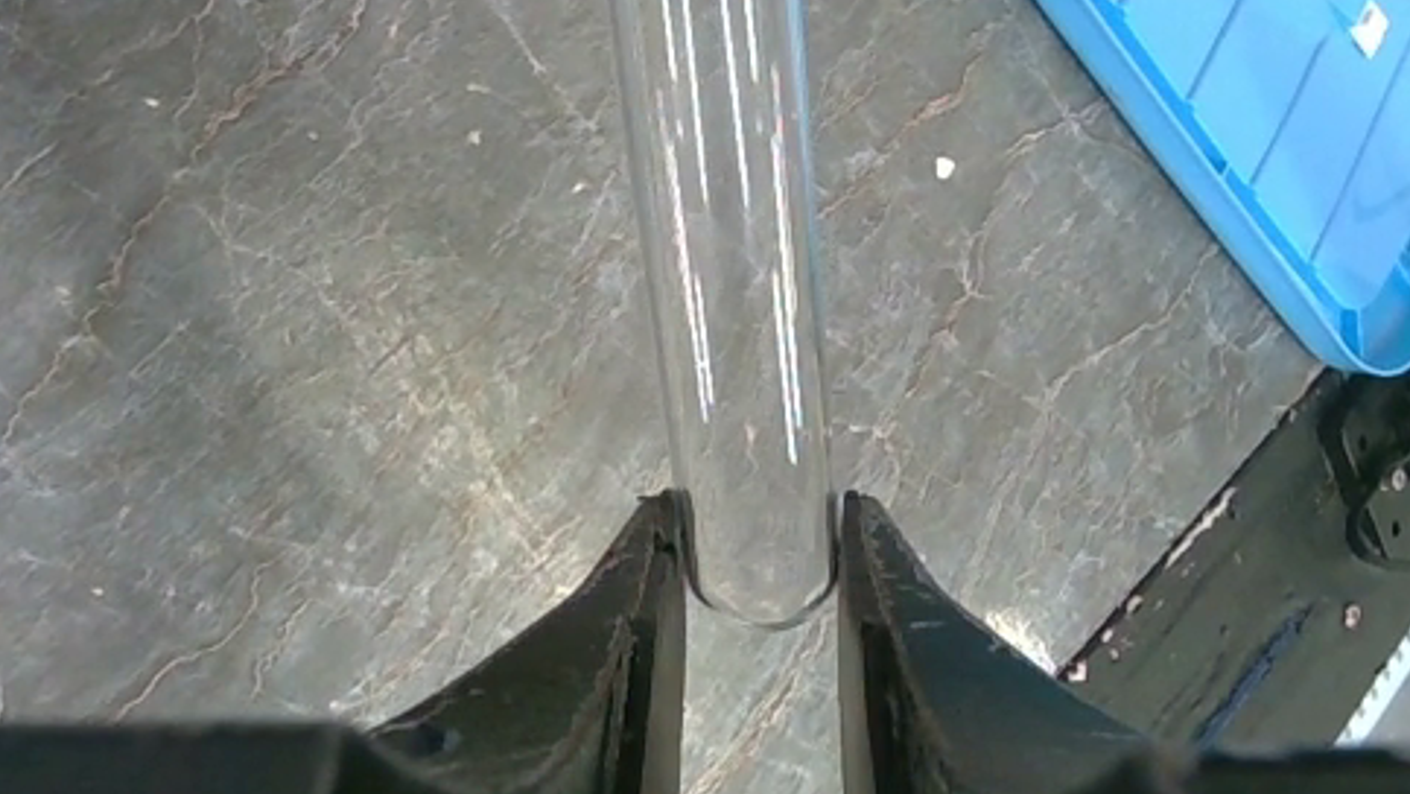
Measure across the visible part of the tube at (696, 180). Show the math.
Physical size: about 1.9 cm
Edges: (634, 189), (811, 164)
Size in pixels = sqrt((811 - 634)^2 + (189 - 164)^2) = 179 px
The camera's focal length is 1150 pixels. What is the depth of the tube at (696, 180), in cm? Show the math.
Depth = focal length * physical size / size in pixels = 1150 * 1.9 / 179 = 12.2 cm
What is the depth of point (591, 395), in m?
0.265
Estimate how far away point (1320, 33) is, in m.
0.415
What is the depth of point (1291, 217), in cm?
40.4
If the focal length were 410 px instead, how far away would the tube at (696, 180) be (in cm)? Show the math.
Depth = focal length * physical size / size in pixels = 410 * 1.9 / 179 = 4.4 cm
